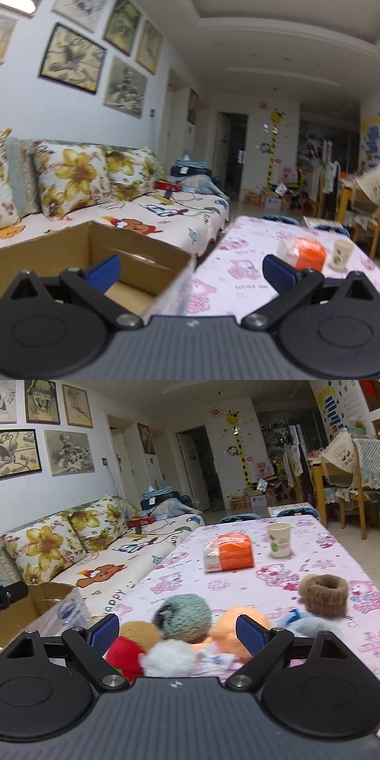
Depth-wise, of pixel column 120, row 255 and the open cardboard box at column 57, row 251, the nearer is the open cardboard box at column 57, row 251.
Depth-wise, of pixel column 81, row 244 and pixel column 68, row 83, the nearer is pixel column 81, row 244.
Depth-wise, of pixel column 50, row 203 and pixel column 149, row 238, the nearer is pixel column 149, row 238.
